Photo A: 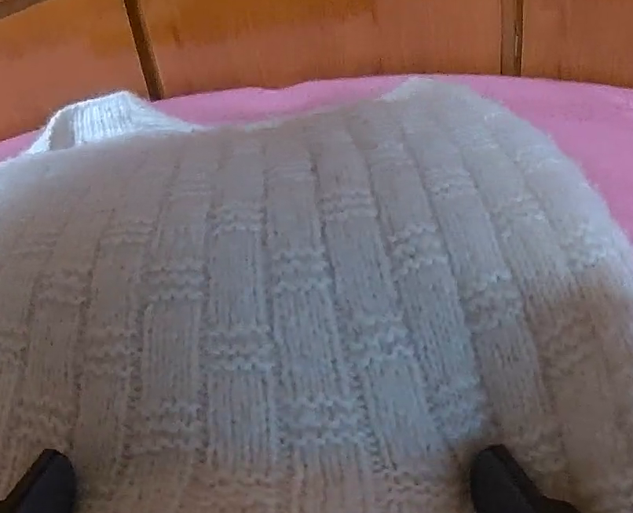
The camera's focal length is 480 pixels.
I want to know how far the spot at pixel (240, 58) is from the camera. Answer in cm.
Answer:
~50.0 cm
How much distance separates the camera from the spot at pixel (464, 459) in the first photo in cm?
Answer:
~10.3 cm
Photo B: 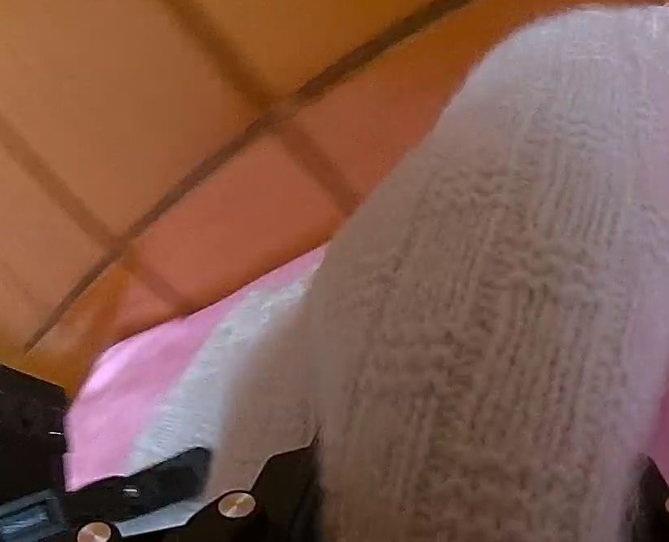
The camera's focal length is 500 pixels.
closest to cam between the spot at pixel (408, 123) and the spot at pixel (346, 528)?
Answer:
The spot at pixel (346, 528)
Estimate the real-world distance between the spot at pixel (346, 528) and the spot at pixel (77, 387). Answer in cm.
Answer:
~144.7 cm
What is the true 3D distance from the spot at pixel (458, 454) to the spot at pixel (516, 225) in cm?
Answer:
~5.2 cm
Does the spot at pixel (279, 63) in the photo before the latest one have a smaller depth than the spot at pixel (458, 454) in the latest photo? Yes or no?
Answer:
No
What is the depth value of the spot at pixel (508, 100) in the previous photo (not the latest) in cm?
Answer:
~40.9 cm
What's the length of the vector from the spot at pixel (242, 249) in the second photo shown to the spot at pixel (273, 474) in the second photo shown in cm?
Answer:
~63.7 cm
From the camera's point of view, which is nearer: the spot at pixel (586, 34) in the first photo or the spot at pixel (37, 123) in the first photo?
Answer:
The spot at pixel (586, 34) in the first photo
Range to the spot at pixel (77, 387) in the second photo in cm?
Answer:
~129.6 cm
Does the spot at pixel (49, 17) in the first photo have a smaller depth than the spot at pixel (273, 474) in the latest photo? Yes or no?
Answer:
No
